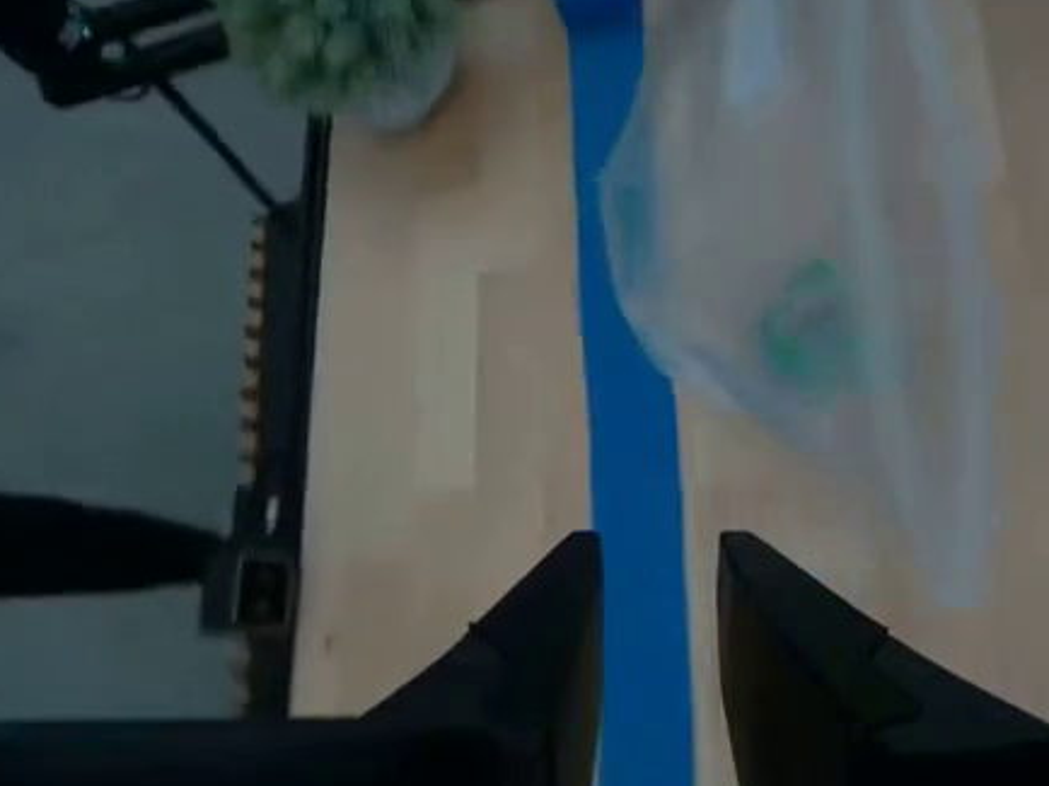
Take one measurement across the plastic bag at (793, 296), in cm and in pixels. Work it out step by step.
Actual span ≈ 19.9 cm
Endpoints: (619, 296), (994, 296)
Span in pixels = 994 - 619 = 375 px
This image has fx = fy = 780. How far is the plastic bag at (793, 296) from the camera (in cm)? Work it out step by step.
Depth = focal length · actual span / span in pixels = 780 · 19.9 / 375 = 41.4 cm
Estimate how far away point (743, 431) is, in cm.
41.9
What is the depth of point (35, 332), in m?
1.781
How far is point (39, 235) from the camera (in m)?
1.866
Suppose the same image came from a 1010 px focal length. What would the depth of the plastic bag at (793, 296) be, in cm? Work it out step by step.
Depth = focal length · actual span / span in pixels = 1010 · 19.9 / 375 = 53.6 cm
